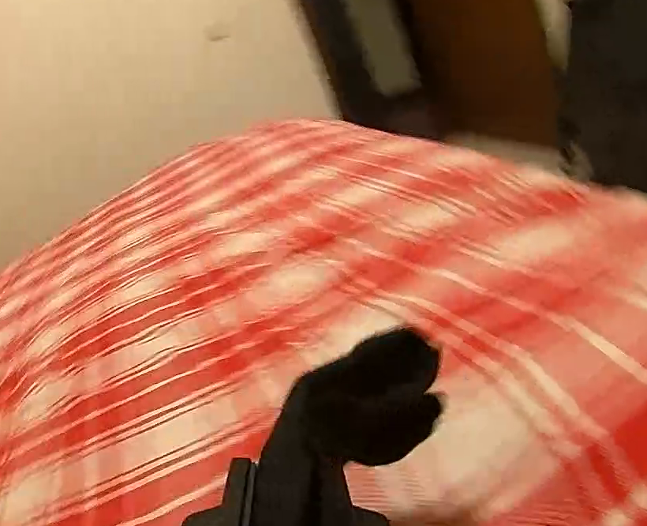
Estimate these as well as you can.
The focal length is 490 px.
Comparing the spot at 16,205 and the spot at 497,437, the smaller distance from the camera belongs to the spot at 497,437.
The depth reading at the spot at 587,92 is 1.70 m.
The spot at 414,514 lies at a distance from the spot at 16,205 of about 2.43 m.
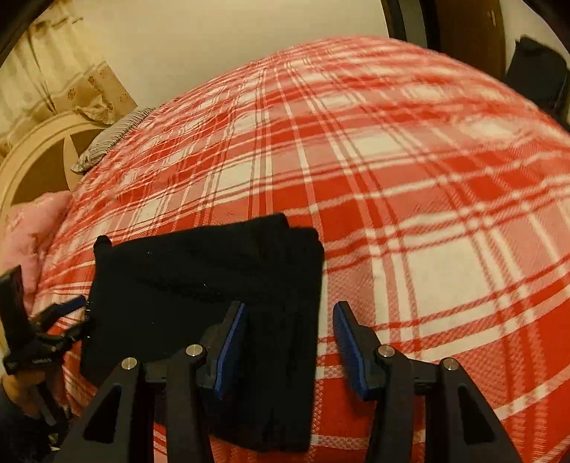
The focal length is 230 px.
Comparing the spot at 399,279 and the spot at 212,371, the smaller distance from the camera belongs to the spot at 212,371.
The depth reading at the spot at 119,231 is 0.31 m.
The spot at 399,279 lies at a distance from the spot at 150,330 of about 0.18 m.
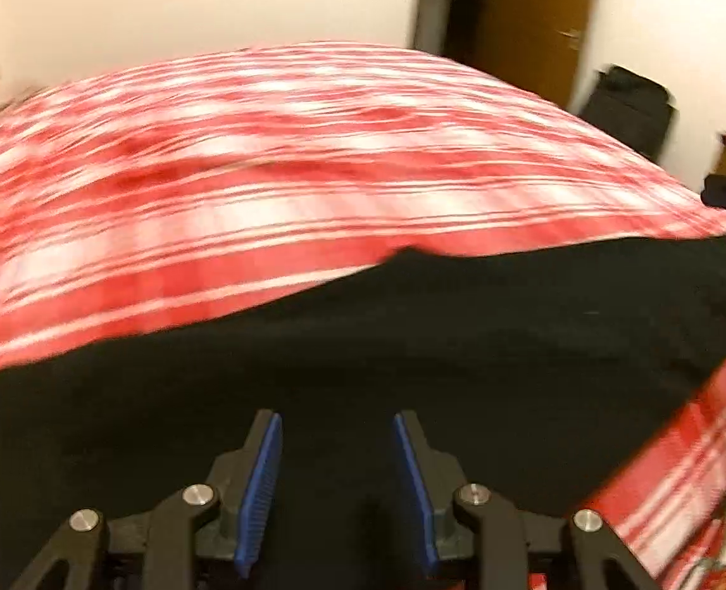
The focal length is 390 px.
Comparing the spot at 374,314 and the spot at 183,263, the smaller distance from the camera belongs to the spot at 374,314.
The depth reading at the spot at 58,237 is 0.24 m.
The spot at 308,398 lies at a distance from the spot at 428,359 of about 0.06 m.
